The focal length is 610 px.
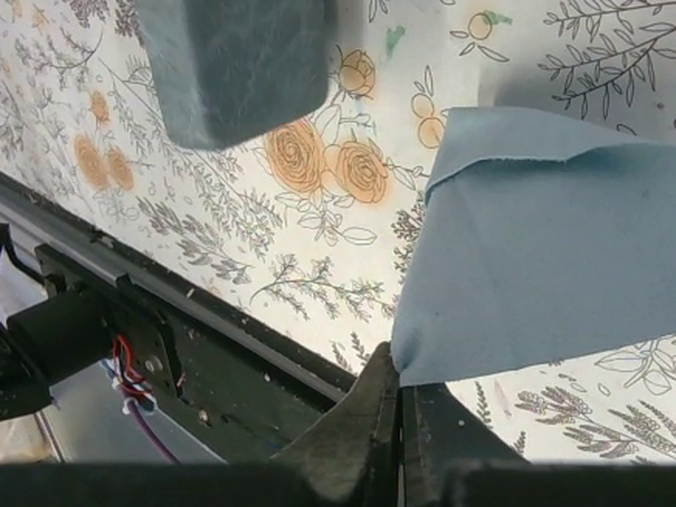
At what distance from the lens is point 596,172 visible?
0.137m

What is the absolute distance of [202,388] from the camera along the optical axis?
17.84 inches

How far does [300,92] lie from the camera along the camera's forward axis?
210 mm

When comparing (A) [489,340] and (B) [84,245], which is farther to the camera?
(B) [84,245]

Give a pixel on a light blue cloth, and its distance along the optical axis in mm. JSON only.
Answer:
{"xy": [586, 241], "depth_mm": 129}

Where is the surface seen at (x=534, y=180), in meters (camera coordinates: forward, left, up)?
(0.141, -0.047, 0.017)

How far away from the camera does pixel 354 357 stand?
309 millimetres

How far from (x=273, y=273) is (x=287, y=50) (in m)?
0.154

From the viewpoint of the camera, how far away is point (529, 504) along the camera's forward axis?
3.0 cm

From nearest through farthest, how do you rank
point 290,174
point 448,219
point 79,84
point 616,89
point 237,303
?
1. point 448,219
2. point 616,89
3. point 290,174
4. point 237,303
5. point 79,84

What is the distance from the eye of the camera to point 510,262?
13.0 cm

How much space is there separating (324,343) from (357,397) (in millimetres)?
222

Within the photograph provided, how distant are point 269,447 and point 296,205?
198 millimetres

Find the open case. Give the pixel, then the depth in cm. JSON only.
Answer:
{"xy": [230, 10], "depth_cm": 17.6}

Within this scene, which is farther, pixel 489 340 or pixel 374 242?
pixel 374 242

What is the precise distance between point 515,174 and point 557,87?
0.052 m

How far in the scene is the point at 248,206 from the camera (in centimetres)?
32.1

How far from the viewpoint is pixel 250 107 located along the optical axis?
0.193 meters

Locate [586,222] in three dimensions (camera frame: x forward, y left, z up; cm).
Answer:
(13.1, -5.6, 0.7)
